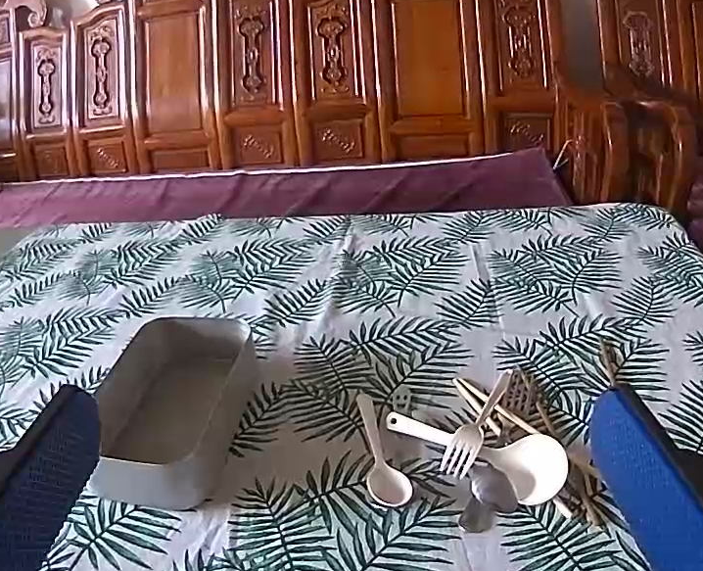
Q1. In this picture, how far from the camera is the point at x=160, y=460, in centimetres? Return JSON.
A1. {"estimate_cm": 50.0}

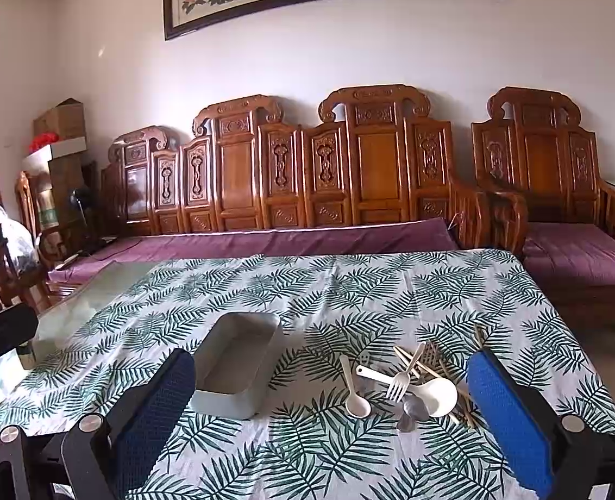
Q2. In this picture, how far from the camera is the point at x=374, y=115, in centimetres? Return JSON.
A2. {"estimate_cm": 144.6}

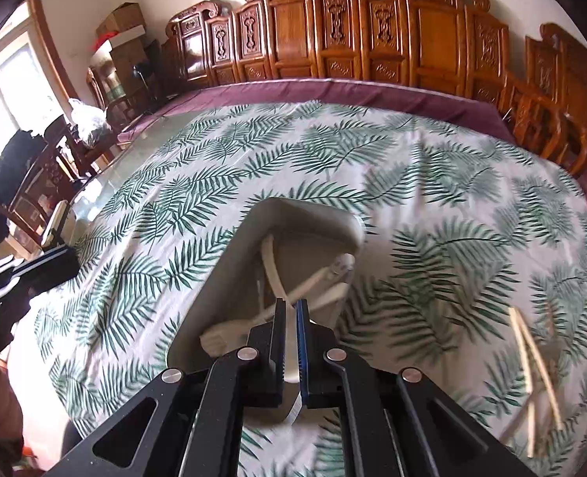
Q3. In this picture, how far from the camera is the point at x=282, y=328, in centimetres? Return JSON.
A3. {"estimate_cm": 9.6}

